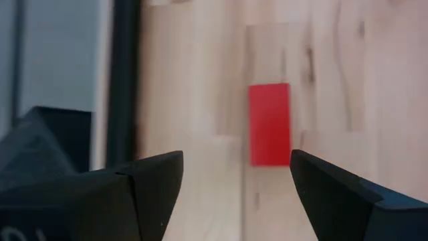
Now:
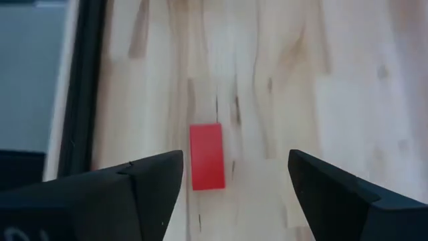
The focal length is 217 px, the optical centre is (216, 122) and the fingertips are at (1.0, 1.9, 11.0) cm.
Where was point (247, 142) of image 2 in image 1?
[322, 108]
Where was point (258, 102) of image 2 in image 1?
[341, 55]
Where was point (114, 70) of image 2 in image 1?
[156, 16]
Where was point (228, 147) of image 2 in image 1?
[297, 114]
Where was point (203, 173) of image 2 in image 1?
[264, 145]
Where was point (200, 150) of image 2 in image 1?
[261, 117]
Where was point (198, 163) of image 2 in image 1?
[258, 132]
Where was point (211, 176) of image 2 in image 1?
[273, 149]
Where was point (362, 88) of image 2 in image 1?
out of view
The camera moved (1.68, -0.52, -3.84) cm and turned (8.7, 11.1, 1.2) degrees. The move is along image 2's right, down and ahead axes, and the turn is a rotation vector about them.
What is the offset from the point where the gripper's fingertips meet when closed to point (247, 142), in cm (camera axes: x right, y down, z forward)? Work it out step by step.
Same point in image 1: (322, 108)
Lens distortion: small
With the camera's turn undone = (322, 108) rotated by (-8.7, -11.1, -1.2) degrees = (274, 139)
Parallax in x = 274 − 247 = 27 px
Pixels from centre = 274 − 216 = 58 px
Depth = (focal length × move right − pixels from centre × move ahead) ÷ parallax = (217 × 1.68 − 58 × (-3.84)) ÷ 27 = (364.56 − (-222.72)) ÷ 27 = 587.28 ÷ 27 = 21.8 cm
Right of the camera = (x − centre x) × depth ÷ focal length = (247 − 216) × 21.8 ÷ 217 = 3.1 cm
Down from the camera = (y − centre y) × depth ÷ focal length = (142 − 122) × 21.8 ÷ 217 = 2.0 cm
Offset = (right, down, depth) − fingertips = (3.1, 2.0, 21.8) − (1.0, 1.9, 11.0) = (2.1, 0.1, 10.8) cm
Is that point where the fingertips would close? no
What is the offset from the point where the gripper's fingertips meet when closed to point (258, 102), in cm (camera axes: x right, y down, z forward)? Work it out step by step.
Same point in image 1: (341, 55)
Lens distortion: small
With the camera's turn undone = (341, 55) rotated by (-8.7, -11.1, -1.2) degrees = (286, 92)
Parallax in x = 286 − 258 = 28 px
Pixels from centre = 286 − 216 = 70 px
Depth = (focal length × move right − pixels from centre × move ahead) ÷ parallax = (217 × 1.68 − 70 × (-3.84)) ÷ 28 = (364.56 − (-268.8)) ÷ 28 = 633.36 ÷ 28 = 22.6 cm
Right of the camera = (x − centre x) × depth ÷ focal length = (258 − 216) × 22.6 ÷ 217 = 4.4 cm
Down from the camera = (y − centre y) × depth ÷ focal length = (102 − 122) × 22.6 ÷ 217 = -2.1 cm
Offset = (right, down, depth) − fingertips = (4.4, -2.1, 22.6) − (1.0, 1.9, 11.0) = (3.4, -4.0, 11.6) cm
Is that point where the fingertips would close? no
